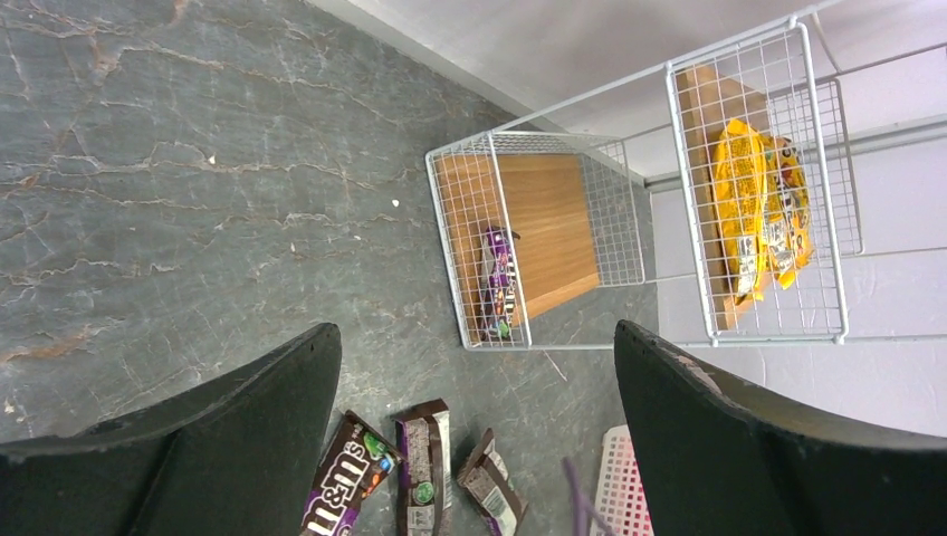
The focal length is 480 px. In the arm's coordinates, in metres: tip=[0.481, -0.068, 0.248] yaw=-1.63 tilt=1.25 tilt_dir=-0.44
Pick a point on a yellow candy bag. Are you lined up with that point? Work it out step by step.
Yellow candy bag: pixel (738, 183)
Where the gripper would land if lowered straight down: (196, 349)
Gap right in the image ≈ 0.232 m
Gap up in the image ≈ 0.107 m
Image right, in the arm's axes = (cos(yaw), sin(yaw)) = (cos(-1.63), sin(-1.63)) = (-0.059, -0.998)
Image up, in the arm's axes = (-sin(yaw), cos(yaw)) = (0.998, -0.059)
Move = gap right × image right + gap up × image up = 0.232 × (-0.059, -0.998) + 0.107 × (0.998, -0.059) = (0.093, -0.238) m
New position = tip + move = (0.481, -0.068) + (0.093, -0.238) = (0.574, -0.306) m
Distance to move = √(0.093² + (-0.238)²) = 0.256 m
Lined up (within 0.02 m)? 0.256 ≥ 0.02, so no
